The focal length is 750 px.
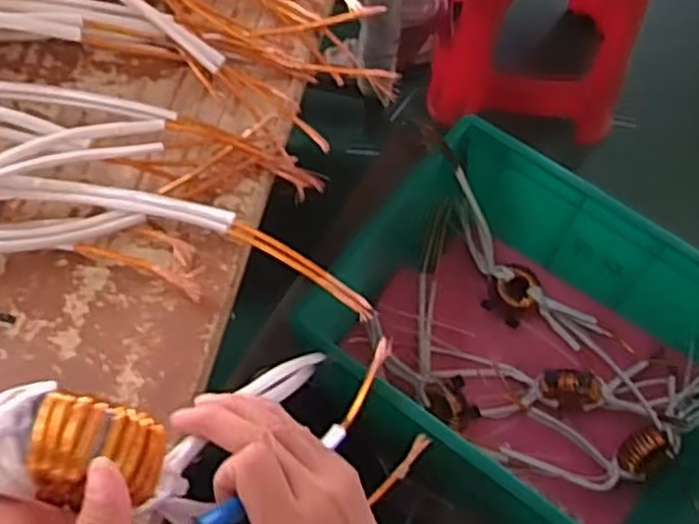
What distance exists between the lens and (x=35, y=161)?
53.2 centimetres

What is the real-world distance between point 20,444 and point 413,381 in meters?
0.741

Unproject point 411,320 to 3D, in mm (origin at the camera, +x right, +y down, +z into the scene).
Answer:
(91, 85, 1100)

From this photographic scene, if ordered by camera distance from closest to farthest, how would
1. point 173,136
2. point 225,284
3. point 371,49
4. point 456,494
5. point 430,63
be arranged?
1. point 225,284
2. point 173,136
3. point 456,494
4. point 371,49
5. point 430,63

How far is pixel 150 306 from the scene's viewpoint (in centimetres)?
52.4

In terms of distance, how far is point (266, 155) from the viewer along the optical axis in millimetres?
582

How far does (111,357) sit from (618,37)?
1.105 metres

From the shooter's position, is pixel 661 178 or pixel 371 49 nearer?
pixel 371 49

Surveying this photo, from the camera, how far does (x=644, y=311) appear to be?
103.0cm

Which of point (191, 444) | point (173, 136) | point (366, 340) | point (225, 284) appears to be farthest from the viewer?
point (366, 340)

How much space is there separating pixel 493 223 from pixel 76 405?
0.900 m

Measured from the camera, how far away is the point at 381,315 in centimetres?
109.1

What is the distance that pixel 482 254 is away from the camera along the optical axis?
3.685ft

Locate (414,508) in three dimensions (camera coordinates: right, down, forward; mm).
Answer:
(88, 333, 1016)

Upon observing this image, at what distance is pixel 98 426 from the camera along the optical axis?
329 millimetres

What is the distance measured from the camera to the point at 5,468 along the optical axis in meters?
0.316

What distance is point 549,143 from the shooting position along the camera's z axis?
1438mm

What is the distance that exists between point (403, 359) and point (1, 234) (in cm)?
64.0

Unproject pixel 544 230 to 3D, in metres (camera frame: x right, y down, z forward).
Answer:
(0.283, -0.046, 1.085)

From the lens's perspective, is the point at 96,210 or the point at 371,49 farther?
the point at 371,49

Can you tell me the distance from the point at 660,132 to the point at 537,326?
3.796ft

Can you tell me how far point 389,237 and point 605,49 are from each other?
611 millimetres

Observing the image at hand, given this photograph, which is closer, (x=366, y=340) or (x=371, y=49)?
(x=366, y=340)
